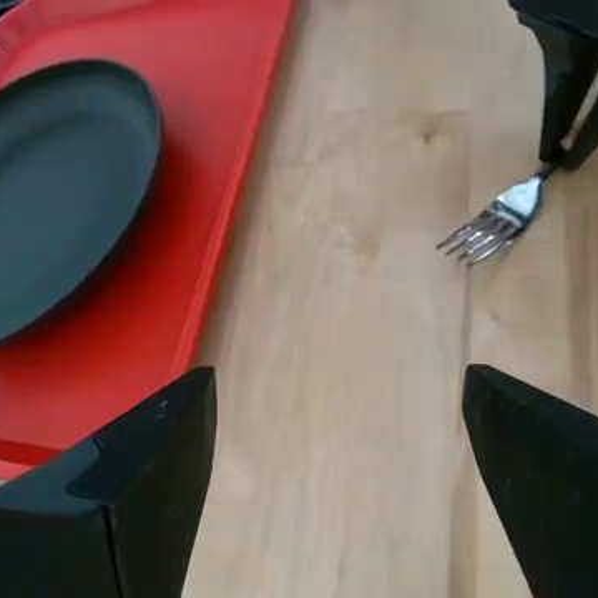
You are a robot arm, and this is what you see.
(1) What's the straight-line gap from fingertip to the tines near (487, 235)? In meters, please. Number only.
Solution: 0.203
